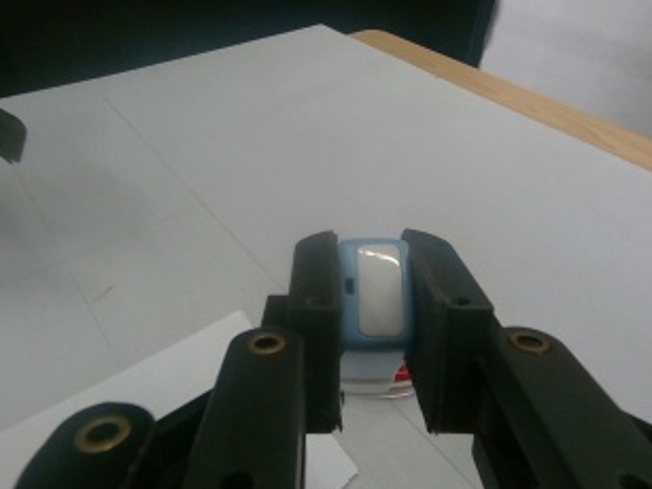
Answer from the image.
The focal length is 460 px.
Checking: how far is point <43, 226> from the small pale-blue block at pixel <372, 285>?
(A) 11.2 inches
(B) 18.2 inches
A
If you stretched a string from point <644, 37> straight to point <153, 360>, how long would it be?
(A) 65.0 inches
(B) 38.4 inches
A
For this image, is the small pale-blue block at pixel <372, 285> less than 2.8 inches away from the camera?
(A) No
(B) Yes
A
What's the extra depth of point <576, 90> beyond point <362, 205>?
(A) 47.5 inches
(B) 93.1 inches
A
